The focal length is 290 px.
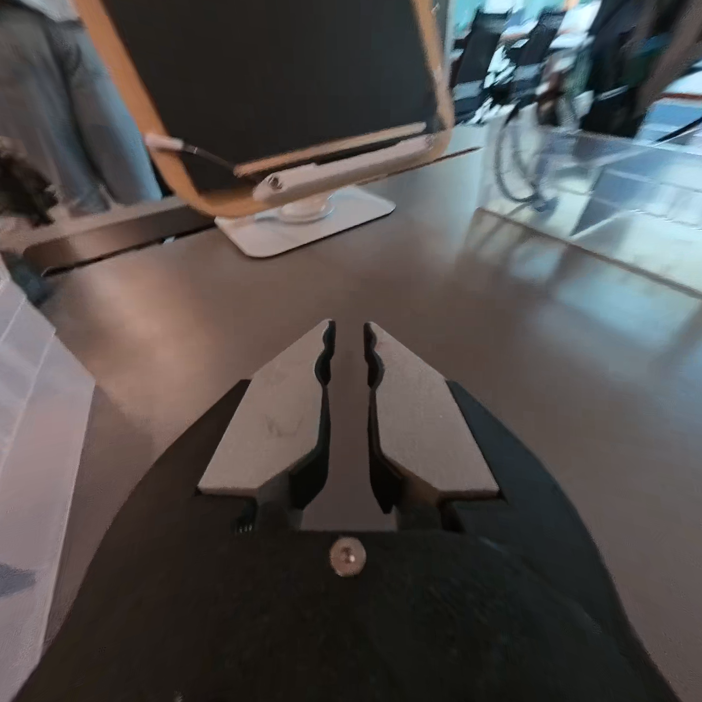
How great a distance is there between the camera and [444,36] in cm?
75.9

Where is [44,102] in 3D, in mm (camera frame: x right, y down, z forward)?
(-924, -749, 887)

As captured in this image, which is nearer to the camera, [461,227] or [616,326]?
[616,326]

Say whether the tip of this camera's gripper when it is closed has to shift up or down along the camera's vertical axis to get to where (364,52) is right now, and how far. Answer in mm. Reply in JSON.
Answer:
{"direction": "up", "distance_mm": 275}

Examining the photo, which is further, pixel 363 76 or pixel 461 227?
pixel 461 227

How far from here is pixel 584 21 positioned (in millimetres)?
3367

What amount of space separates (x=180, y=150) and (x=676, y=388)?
0.40 metres

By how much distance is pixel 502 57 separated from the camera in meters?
3.25

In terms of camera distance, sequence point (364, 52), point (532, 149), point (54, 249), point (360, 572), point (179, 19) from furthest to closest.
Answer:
point (54, 249), point (532, 149), point (364, 52), point (179, 19), point (360, 572)

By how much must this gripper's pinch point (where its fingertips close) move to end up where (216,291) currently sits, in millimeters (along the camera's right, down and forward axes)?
(-141, -48, 156)

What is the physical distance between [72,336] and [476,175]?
60.5 cm

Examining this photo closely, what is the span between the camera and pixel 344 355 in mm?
240

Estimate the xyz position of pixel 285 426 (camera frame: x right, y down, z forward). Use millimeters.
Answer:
(-18, 20, 79)

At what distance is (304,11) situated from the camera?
25.9 centimetres

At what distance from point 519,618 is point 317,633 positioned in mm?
29

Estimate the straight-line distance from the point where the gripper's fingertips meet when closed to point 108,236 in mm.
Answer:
448

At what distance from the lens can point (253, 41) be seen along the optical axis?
241mm

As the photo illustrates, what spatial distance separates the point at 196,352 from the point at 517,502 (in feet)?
0.83

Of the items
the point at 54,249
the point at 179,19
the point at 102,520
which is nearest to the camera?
the point at 102,520

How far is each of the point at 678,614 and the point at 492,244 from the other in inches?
12.83

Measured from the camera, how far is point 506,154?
35.1 cm

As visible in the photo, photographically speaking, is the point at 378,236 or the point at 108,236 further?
the point at 108,236

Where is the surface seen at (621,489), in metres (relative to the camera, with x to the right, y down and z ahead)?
(0.150, 0.076, 0.163)

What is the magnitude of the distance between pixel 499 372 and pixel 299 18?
1.136 feet

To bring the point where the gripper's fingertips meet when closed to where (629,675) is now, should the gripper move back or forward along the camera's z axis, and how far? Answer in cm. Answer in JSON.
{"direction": "back", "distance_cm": 11.2}

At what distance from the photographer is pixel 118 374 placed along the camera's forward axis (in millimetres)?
236

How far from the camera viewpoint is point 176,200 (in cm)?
48.9
